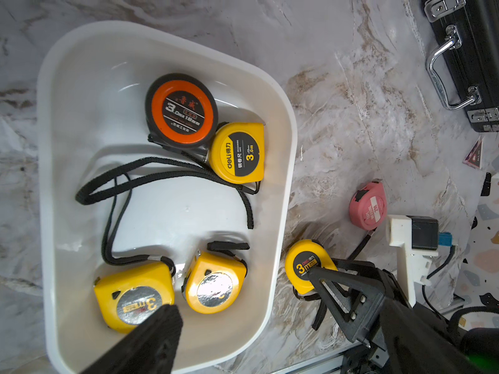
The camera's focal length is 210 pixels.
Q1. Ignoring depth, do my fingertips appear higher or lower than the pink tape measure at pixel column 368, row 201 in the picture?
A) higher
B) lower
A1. B)

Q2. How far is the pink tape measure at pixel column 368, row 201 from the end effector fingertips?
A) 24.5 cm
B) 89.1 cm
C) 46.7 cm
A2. A)

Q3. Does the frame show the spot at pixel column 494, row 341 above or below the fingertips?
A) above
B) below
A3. B)

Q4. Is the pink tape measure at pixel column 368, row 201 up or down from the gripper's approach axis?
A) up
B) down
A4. B)

